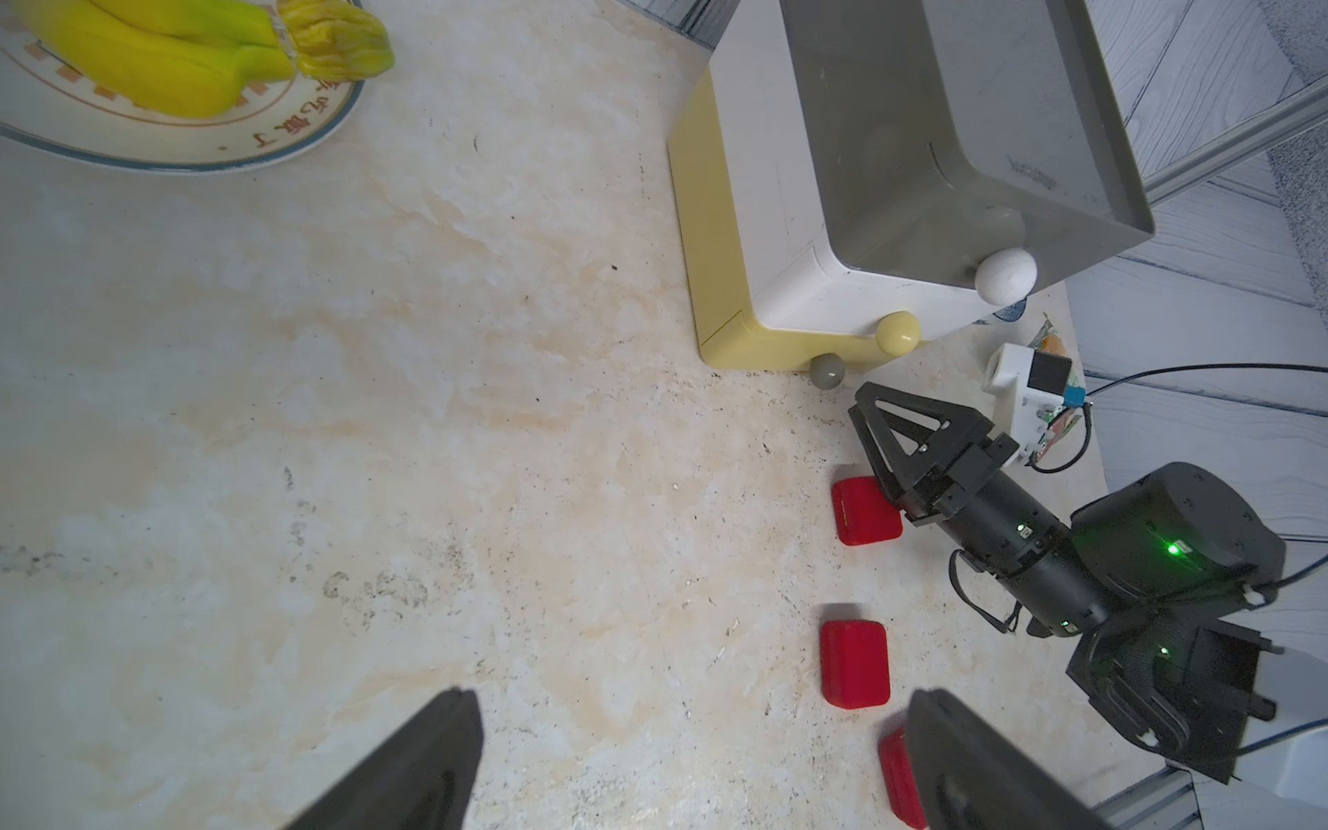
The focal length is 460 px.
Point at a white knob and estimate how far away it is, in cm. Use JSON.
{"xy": [1007, 272], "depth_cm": 24.0}
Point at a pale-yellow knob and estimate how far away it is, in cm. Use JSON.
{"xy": [901, 330], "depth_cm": 30.8}
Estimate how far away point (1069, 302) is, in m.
0.703
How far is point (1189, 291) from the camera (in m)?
0.621
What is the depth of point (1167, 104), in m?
0.560
